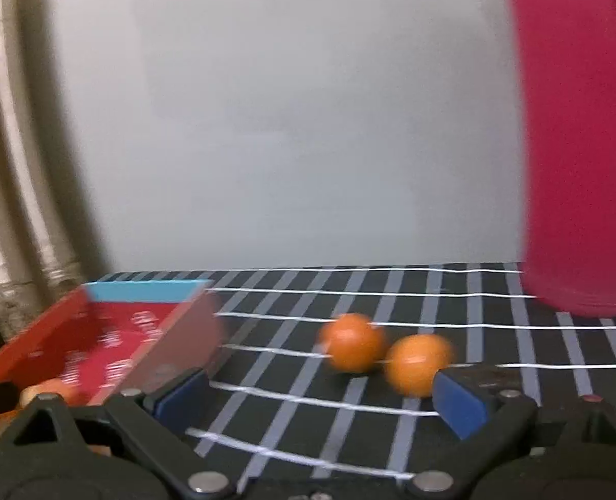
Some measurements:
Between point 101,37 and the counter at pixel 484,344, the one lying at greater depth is point 101,37.
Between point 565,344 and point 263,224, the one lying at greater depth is point 263,224.
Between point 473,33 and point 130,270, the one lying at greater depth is point 130,270.
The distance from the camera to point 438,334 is 27.9 centimeters.
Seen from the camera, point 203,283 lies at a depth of 30.3 centimeters.
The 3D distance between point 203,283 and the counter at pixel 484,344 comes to 22.6 centimeters.
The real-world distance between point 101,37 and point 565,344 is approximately 69.0 centimeters.
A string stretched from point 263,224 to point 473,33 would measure 33.6 centimeters.
